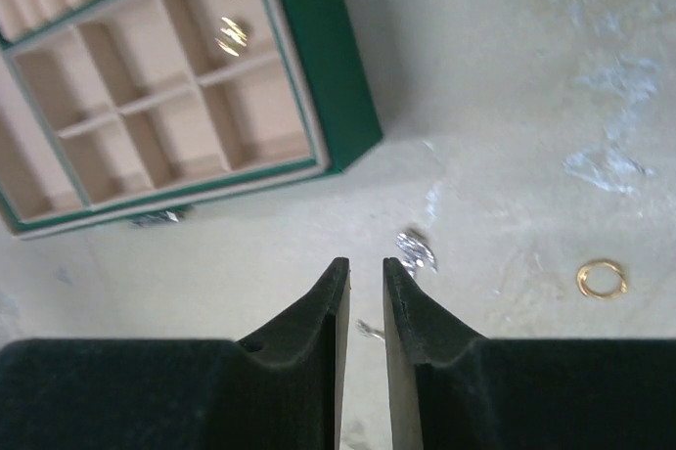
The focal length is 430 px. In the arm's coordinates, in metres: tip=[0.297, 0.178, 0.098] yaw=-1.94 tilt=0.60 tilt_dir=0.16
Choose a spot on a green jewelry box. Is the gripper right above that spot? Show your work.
Green jewelry box: pixel (127, 116)
Spot straight below the gripper: (421, 191)
Error right in the image ≈ -0.132 m
Error up in the image ≈ 0.042 m
Image right, in the arm's axes = (cos(yaw), sin(yaw)) = (cos(-1.94), sin(-1.94)) = (-0.361, -0.933)
Image up, in the arm's axes = (-sin(yaw), cos(yaw)) = (0.933, -0.361)
Move = error right × image right + error up × image up = -0.132 × (-0.361, -0.933) + 0.042 × (0.933, -0.361) = (0.087, 0.108) m
Target = tip + move = (0.297, 0.178) + (0.087, 0.108) = (0.384, 0.286) m
Length of the move = √(0.087² + 0.108²) = 0.139 m
Lined up (within 0.02 m)? 0.139 ≥ 0.02, so no
